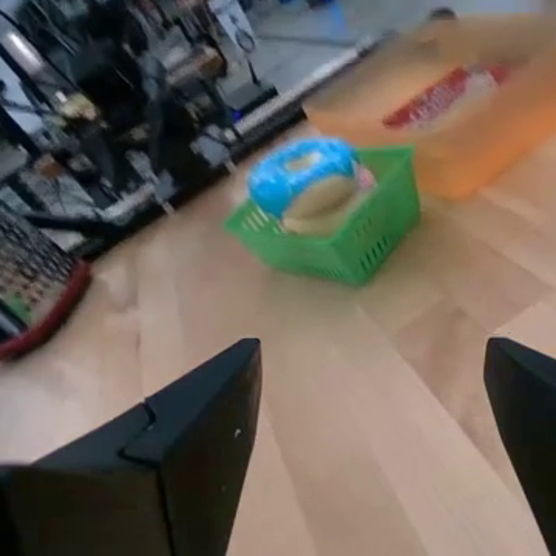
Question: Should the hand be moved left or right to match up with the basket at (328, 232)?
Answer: It's left for the basket at (328, 232).

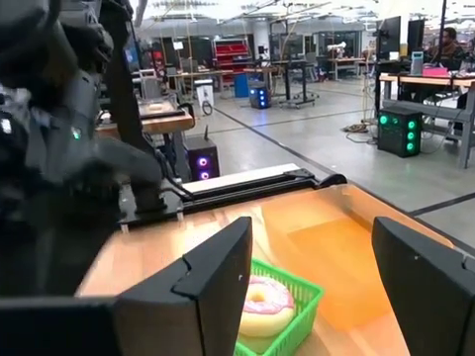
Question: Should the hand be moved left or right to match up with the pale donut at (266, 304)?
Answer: It's left for the pale donut at (266, 304).

